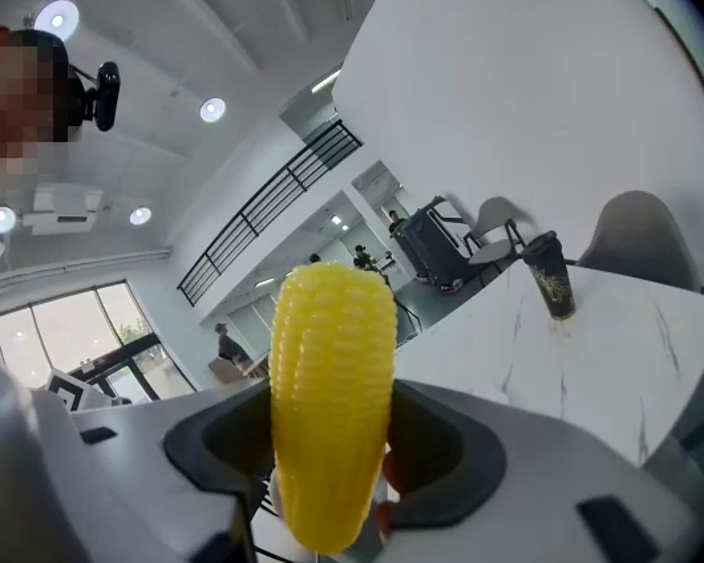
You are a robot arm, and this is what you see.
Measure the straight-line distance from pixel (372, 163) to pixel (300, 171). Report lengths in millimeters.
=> approx. 1546 mm
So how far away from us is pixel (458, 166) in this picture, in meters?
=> approx. 1.848 m
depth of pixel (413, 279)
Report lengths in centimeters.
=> approx. 400.9 cm
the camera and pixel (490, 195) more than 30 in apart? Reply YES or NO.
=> YES
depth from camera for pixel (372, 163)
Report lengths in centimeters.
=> approx. 369.2 cm
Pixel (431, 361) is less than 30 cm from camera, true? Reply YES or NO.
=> NO
